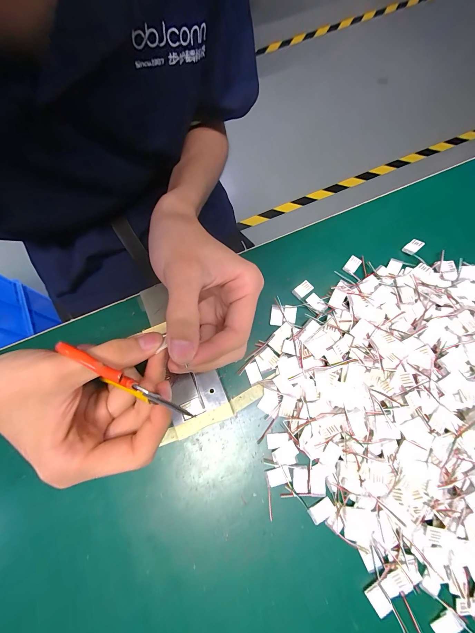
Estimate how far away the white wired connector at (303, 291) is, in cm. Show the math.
Edges: (310, 283), (296, 297)
Physical size ≈ 1.9 cm
Apparent size = √((310 - 296)² + (297 - 283)²) = 20 px
Focal length ≈ 260 px
Depth = focal length · physical size / apparent size = 260 · 1.9 / 20 = 24.7 cm
